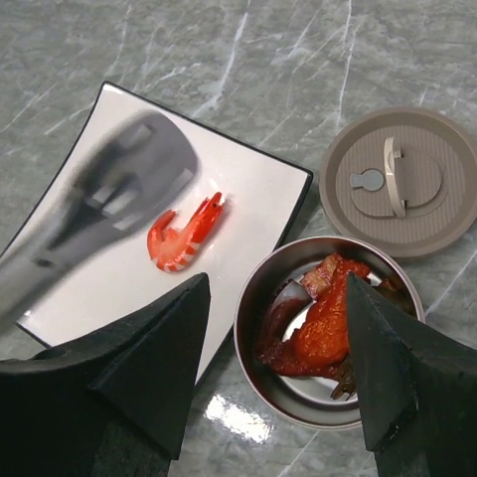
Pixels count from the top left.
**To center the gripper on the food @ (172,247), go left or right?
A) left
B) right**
A)

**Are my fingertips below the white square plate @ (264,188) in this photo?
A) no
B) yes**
B)

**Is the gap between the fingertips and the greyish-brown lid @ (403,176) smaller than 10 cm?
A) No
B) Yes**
A)

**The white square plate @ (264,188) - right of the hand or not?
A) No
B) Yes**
A)

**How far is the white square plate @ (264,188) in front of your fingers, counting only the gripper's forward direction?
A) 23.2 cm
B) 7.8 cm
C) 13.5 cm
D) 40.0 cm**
C)

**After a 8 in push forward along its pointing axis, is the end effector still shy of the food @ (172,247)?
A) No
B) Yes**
A)

